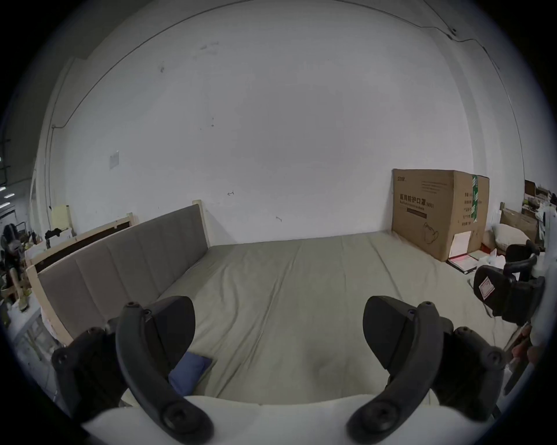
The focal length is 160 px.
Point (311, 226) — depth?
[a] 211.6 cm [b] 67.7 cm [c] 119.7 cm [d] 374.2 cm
[c]

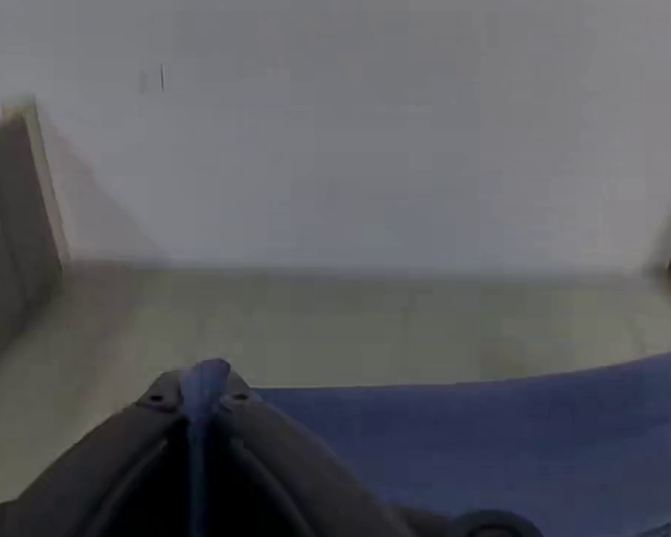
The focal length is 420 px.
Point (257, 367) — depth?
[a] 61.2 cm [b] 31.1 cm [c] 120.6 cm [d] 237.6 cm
[a]

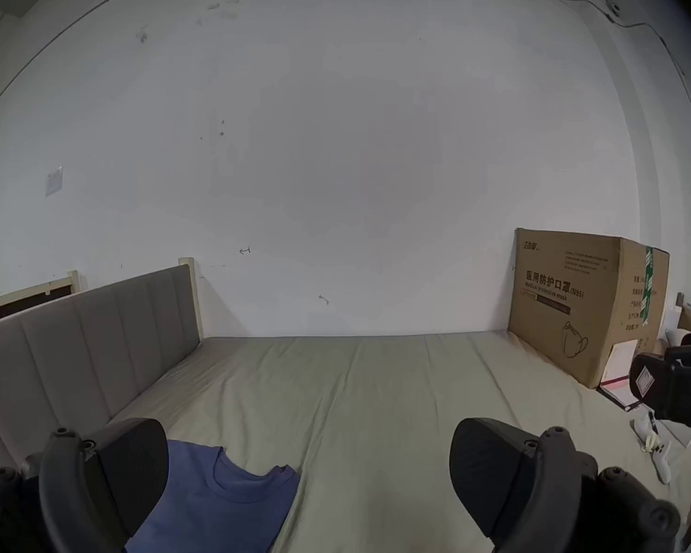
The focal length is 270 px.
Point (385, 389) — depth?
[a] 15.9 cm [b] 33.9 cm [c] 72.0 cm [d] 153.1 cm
[c]

